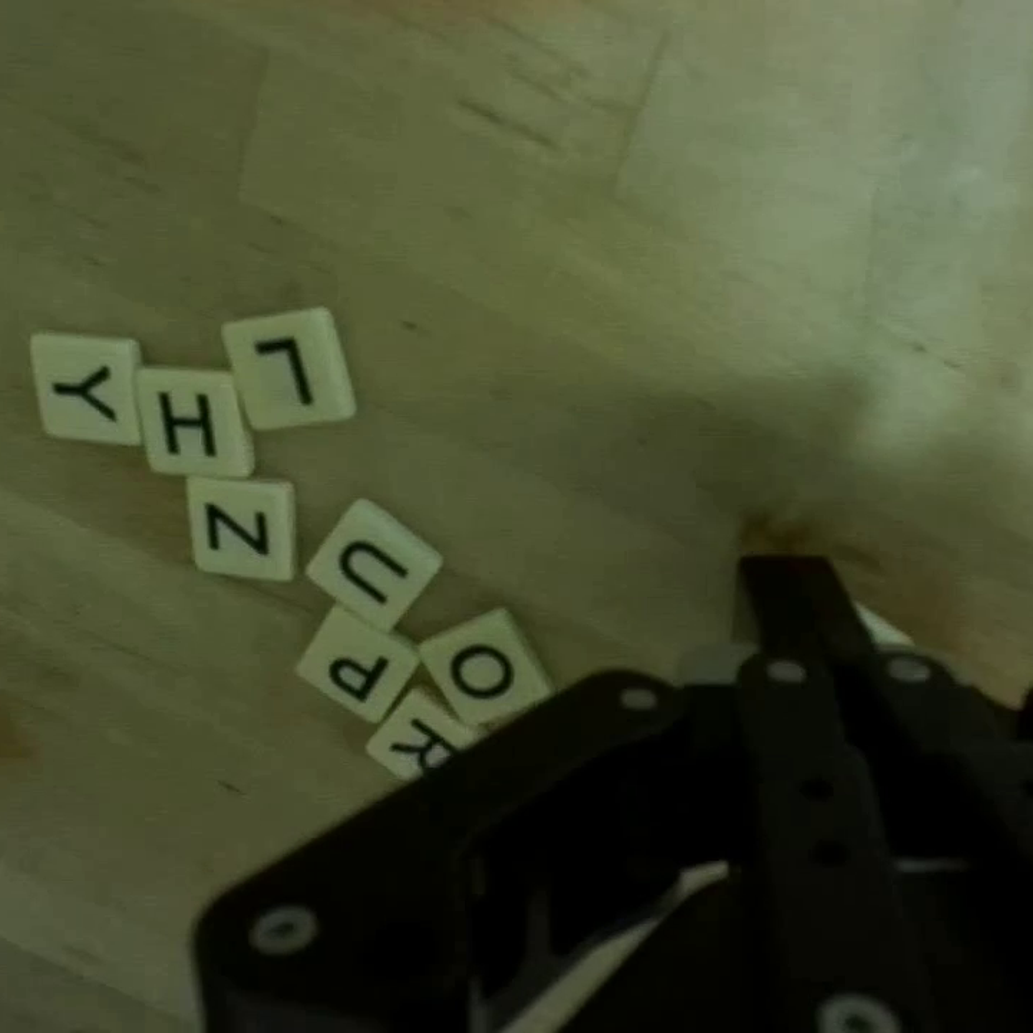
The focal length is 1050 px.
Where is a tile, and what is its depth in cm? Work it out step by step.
Position in the image: (284, 349)
Endpoints: (277, 315), (301, 426)
Size in pixels = √((301 - 277)² + (426 - 315)²) = 114 px
Physical size ≈ 1.8 cm
Depth = focal length × physical size / size in pixels = 1050 × 1.8 / 114 = 16.6 cm
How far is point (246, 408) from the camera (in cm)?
17.8
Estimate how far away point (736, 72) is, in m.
0.148
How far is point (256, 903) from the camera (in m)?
0.088
